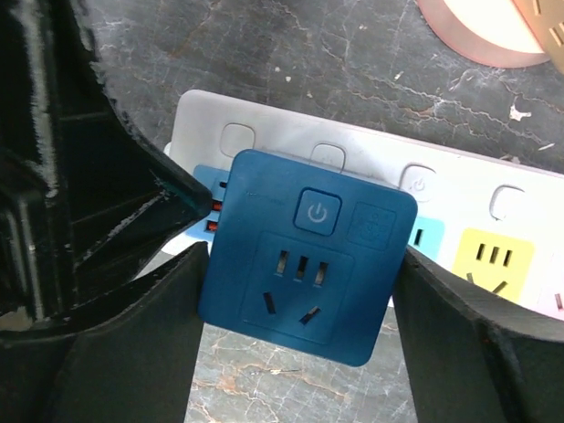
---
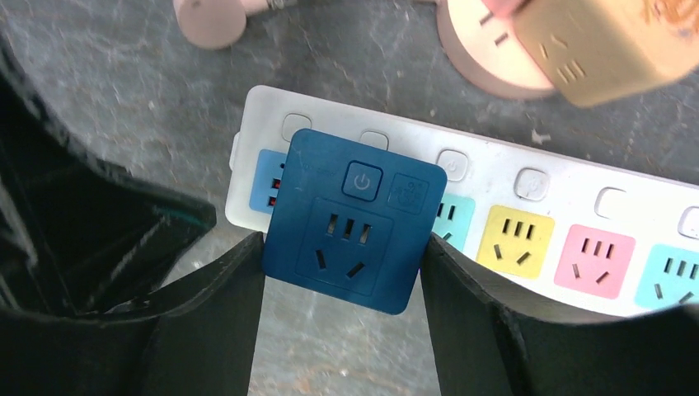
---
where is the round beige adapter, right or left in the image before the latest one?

right

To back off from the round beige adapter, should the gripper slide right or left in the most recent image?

right

